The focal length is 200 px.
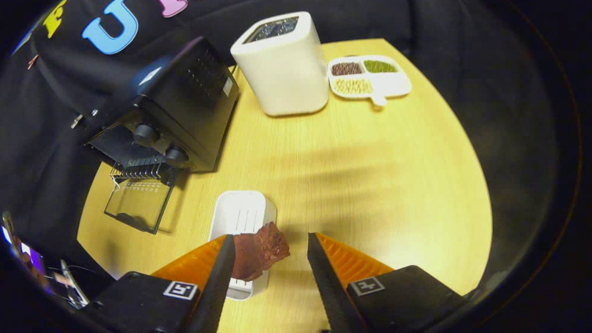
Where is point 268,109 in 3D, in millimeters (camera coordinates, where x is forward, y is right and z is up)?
(338, -48, 118)

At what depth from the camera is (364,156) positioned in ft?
0.91

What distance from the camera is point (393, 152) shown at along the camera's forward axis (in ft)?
0.87

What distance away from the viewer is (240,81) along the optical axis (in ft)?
1.56

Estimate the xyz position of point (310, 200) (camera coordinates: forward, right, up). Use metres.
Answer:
(0.264, 0.021, -0.053)

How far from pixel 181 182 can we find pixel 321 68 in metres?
0.36

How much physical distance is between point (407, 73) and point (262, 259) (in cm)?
47.2

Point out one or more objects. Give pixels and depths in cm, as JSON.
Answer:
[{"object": "white box-shaped appliance", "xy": [285, 64], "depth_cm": 23.9}, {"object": "toaster oven", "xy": [178, 109], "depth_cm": 22.9}, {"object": "white tray", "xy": [241, 216], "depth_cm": 25.7}, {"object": "table", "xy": [387, 186], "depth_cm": 24.5}]

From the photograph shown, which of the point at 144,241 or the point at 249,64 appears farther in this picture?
the point at 144,241

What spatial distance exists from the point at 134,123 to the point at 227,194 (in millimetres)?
177

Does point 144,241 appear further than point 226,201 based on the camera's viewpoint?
Yes

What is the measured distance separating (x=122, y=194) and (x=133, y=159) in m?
0.13

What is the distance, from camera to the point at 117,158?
34.8 cm

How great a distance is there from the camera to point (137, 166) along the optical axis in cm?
34.0

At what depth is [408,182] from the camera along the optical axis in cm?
23.9

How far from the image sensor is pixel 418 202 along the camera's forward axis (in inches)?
8.70

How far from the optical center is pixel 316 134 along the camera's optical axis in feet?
1.04

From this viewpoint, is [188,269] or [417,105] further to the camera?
[417,105]
